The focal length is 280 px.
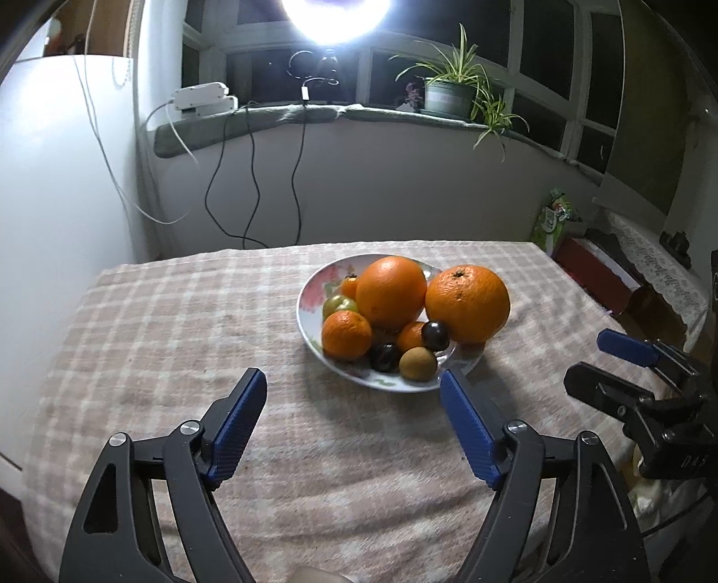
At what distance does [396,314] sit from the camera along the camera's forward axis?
0.745 feet

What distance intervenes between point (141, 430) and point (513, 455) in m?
0.25

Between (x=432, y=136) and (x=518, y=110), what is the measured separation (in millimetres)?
1292

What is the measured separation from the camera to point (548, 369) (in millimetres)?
234

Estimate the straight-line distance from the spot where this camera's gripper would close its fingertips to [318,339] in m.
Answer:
0.09

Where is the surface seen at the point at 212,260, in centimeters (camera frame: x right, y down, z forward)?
(-19.5, -5.2, 34.4)

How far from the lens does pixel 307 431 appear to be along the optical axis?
0.604 ft

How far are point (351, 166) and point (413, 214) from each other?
0.22 meters

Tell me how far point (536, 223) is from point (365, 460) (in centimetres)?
98.2

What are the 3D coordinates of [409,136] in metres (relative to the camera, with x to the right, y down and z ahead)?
(0.130, -0.381, 0.557)

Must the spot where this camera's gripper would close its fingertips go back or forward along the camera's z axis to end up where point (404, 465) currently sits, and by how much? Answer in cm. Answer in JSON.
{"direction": "forward", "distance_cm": 3.7}

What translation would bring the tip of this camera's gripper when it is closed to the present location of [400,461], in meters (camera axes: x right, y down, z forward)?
(0.034, 0.081, 0.039)

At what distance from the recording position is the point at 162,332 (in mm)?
243

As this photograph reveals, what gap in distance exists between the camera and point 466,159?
24.38 inches

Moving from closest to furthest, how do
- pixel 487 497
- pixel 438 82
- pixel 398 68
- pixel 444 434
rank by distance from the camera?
pixel 487 497
pixel 444 434
pixel 438 82
pixel 398 68

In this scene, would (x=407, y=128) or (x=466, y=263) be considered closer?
(x=466, y=263)

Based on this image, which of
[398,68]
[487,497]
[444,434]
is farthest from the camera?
[398,68]

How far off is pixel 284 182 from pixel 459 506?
623mm

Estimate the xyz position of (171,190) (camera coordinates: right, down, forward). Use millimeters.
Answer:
(-421, -250, 499)

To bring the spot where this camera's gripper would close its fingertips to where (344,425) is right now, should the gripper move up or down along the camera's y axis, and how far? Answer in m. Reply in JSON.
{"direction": "down", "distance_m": 0.060}

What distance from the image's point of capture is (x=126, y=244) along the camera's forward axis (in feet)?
1.38

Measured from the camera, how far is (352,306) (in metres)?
0.24

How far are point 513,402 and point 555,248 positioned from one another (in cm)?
81.5

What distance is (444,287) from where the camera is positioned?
210mm

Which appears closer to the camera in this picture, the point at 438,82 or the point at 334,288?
the point at 334,288

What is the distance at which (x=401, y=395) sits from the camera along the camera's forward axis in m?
0.21

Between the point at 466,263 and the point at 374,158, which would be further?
the point at 374,158
